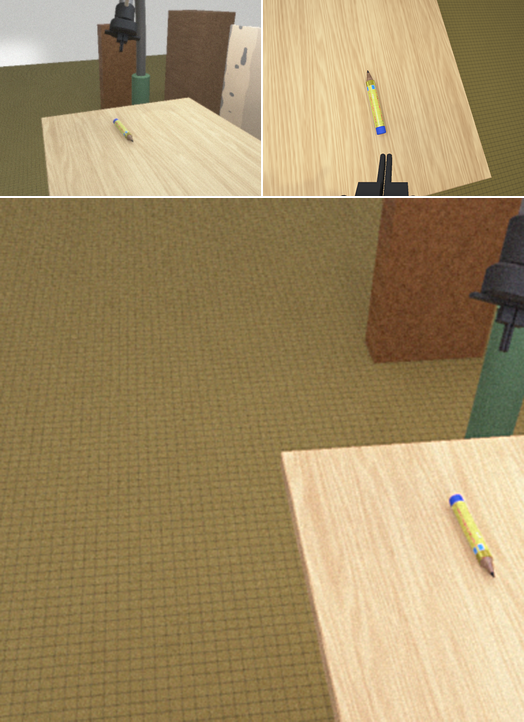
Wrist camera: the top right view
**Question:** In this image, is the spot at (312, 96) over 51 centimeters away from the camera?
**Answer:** No.

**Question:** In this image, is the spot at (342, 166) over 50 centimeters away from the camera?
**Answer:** No.

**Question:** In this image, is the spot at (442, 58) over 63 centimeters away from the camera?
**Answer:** No.

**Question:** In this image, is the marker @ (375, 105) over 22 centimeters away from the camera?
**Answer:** Yes.

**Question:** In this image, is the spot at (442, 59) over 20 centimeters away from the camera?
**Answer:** Yes.

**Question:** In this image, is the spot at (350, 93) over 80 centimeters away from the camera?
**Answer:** No.

